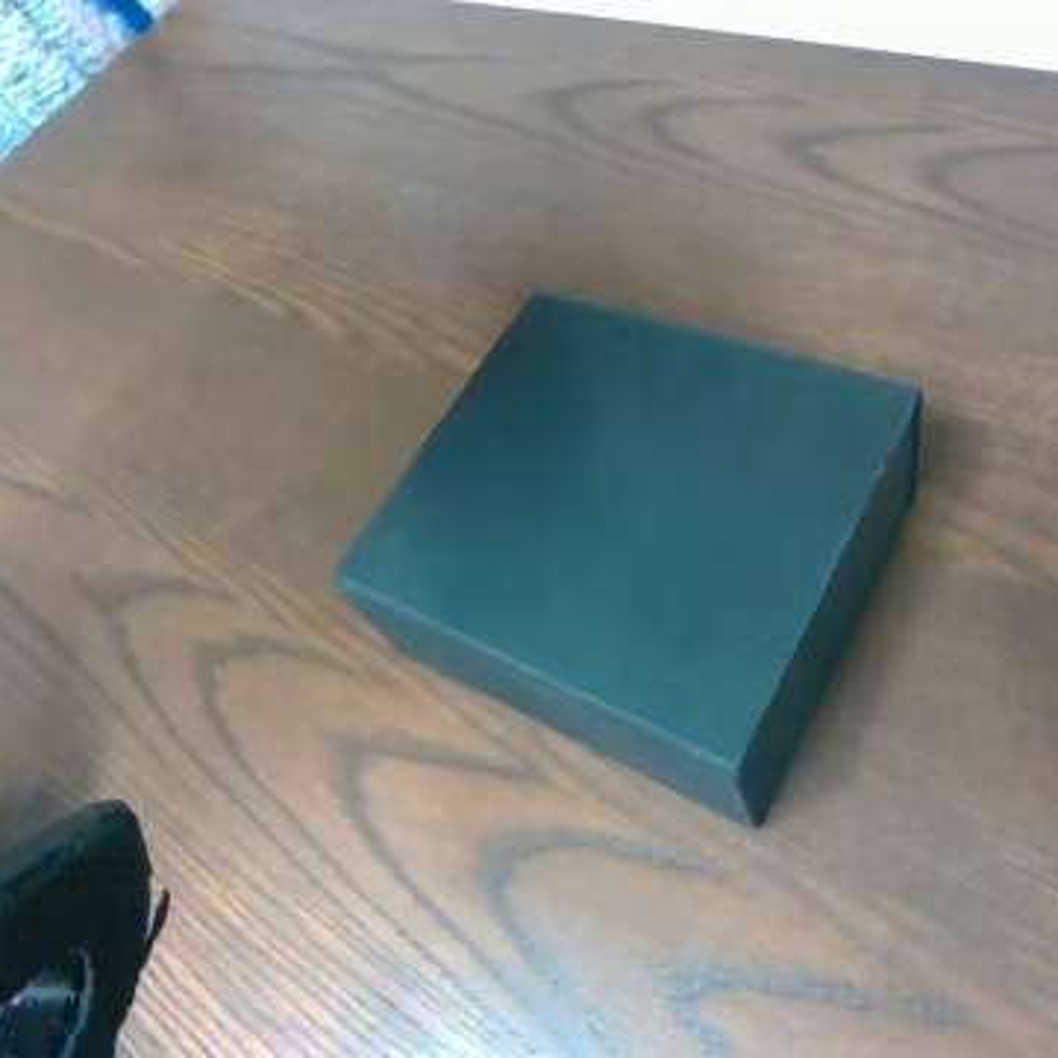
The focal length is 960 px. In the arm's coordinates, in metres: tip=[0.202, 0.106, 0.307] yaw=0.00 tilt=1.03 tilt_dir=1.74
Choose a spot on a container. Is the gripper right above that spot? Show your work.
Container: pixel (650, 545)
Spot straight below the gripper: below the image
Gap right in the image: about -0.042 m
Gap up in the image: about 0.184 m
Image right, in the arm's axes = (cos(yaw), sin(yaw)) = (cos(0.00), sin(0.00)) = (1.000, 0.000)
Image up, in the arm's axes = (-sin(yaw), cos(yaw)) = (0.000, 1.000)
Move = gap right * image right + gap up * image up = -0.042 * (1.000, 0.000) + 0.184 * (0.000, 1.000) = (-0.042, 0.184) m
Target = tip + move = (0.202, 0.106) + (-0.042, 0.184) = (0.160, 0.290) m
Distance to move = sqrt((-0.042)^2 + 0.184^2) = 0.189 m
Lined up (within 0.02 m)? 0.189 >= 0.02, so no
